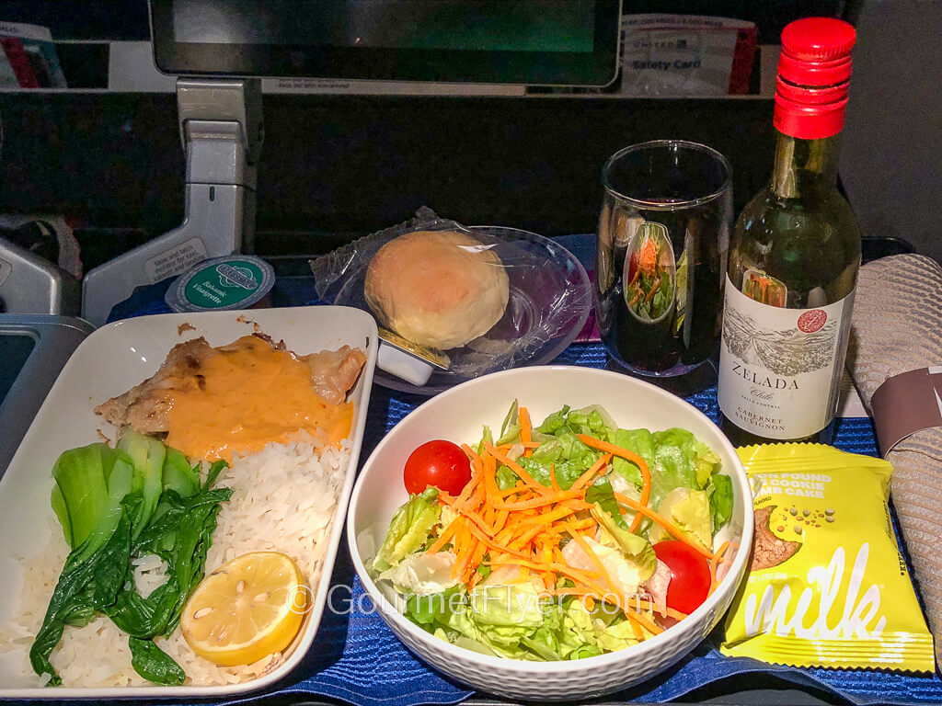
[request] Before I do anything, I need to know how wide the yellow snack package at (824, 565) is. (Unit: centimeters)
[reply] About 6.2 cm across.
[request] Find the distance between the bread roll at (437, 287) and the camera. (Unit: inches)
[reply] The bread roll at (437, 287) sits about 23.8 in away.
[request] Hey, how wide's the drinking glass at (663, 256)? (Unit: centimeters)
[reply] roughly 5.6 cm
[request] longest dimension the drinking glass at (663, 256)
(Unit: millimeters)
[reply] Somewhere around 103 mm.
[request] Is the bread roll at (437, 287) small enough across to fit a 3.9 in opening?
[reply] Yes.
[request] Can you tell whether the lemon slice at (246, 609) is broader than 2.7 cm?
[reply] Yes.
